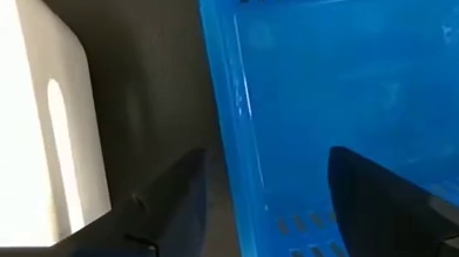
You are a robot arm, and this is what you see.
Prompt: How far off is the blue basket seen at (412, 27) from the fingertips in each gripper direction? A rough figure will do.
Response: 7 cm right; 3 cm up; 8 cm forward.

